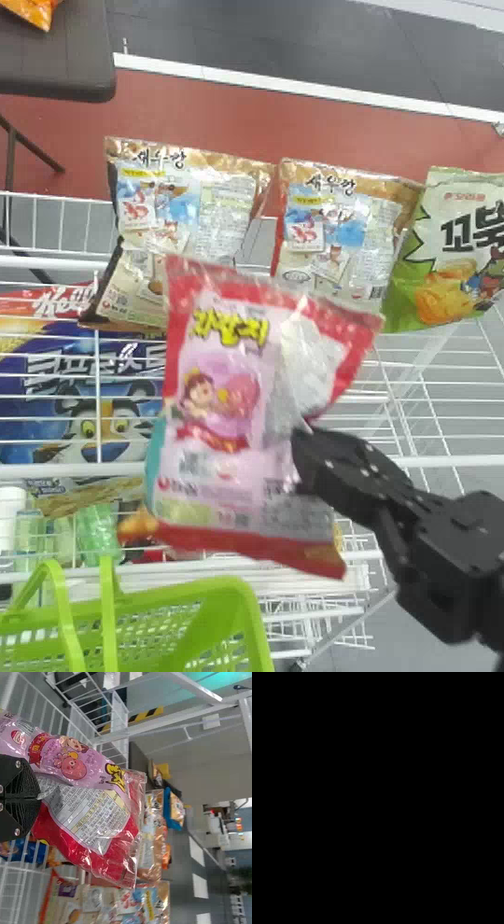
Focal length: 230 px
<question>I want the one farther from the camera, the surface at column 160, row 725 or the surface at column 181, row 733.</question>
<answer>the surface at column 181, row 733</answer>
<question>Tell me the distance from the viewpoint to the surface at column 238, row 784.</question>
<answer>1.93 m</answer>
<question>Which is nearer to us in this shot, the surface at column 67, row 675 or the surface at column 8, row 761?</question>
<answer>the surface at column 8, row 761</answer>
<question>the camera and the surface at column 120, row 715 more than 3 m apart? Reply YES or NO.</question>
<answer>NO</answer>
